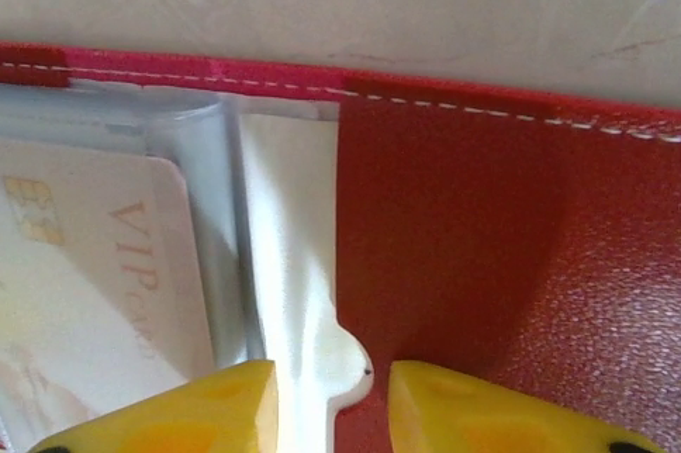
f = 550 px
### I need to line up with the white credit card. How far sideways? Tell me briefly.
Probably 4 cm to the left.

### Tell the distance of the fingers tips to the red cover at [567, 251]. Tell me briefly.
About 4 cm straight-line.

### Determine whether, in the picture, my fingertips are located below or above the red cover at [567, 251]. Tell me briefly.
The fingertips appear below the red cover at [567, 251] in the picture.

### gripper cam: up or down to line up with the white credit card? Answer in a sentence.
That's a move up.

